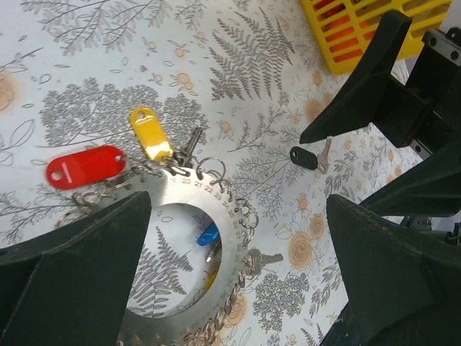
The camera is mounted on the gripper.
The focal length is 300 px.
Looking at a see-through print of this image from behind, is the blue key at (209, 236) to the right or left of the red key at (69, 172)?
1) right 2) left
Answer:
2
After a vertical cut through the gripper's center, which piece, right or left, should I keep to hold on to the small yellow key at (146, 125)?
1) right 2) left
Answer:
2
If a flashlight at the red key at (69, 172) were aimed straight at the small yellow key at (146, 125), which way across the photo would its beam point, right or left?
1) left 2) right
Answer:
2
